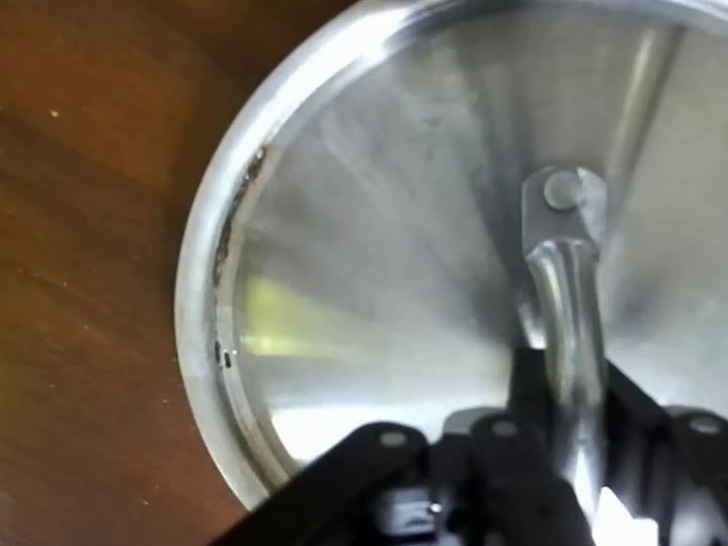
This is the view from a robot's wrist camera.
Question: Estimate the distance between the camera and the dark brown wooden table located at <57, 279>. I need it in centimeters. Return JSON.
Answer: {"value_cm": 20.2}

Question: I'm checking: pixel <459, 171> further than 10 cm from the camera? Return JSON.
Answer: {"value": true}

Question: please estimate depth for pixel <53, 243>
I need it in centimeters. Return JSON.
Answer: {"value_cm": 19.9}

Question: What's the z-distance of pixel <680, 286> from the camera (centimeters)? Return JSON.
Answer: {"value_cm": 17.0}

